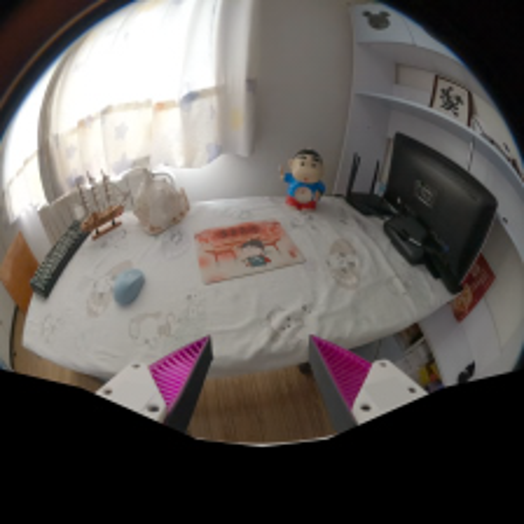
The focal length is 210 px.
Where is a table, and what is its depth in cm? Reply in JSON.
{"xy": [235, 316], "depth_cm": 39.5}
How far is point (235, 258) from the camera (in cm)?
51.3
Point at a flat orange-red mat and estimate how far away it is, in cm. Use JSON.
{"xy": [242, 249], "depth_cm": 53.8}
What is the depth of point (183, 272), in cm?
46.5
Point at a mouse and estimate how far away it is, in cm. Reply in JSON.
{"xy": [129, 288], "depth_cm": 37.7}
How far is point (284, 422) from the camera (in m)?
0.804
